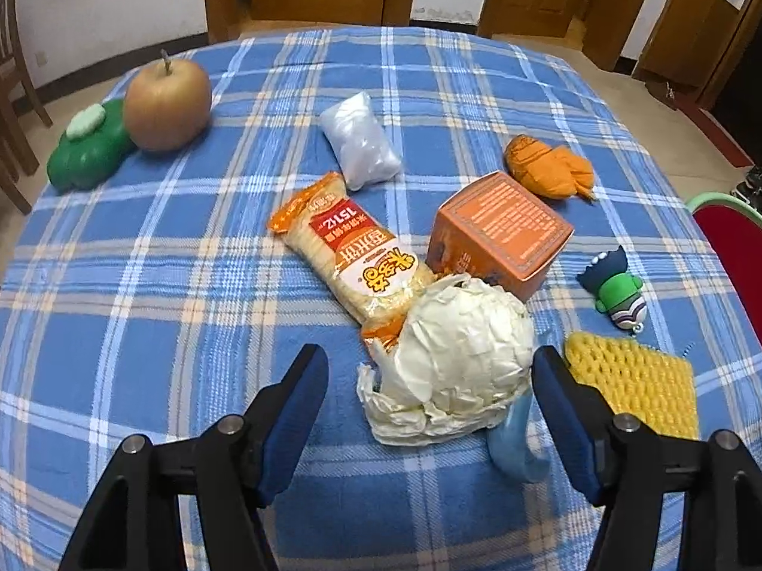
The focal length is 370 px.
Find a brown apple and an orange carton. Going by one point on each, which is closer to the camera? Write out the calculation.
Brown apple: at (167, 103), depth ~ 17.3 cm
Orange carton: at (496, 233), depth ~ 14.9 cm
Compare the depths: 14.9 < 17.3
Answer: orange carton
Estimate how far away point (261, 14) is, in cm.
159.7
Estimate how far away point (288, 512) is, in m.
0.11
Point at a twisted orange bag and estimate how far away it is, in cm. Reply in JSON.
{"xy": [556, 173], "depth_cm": 22.0}
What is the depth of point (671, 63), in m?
1.90
